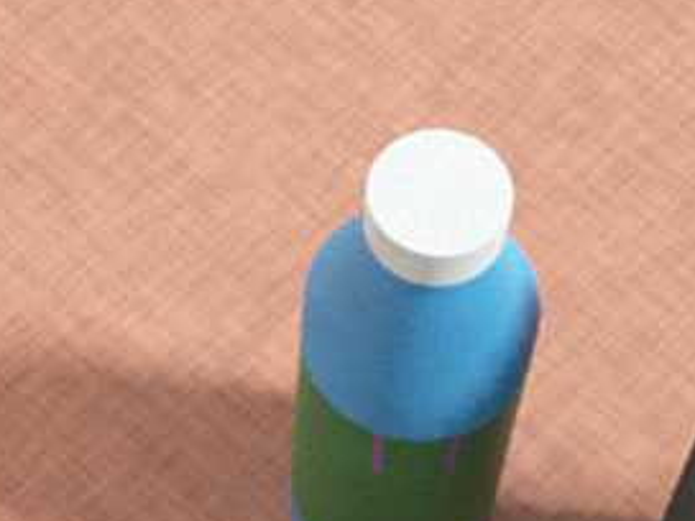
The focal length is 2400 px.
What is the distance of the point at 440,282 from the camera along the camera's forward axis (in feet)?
1.641

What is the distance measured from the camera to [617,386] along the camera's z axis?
2.150 ft

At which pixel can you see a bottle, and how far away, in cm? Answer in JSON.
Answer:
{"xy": [412, 369], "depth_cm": 52.0}

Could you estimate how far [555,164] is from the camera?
27.13 inches

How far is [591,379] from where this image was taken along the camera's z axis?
65.6 centimetres
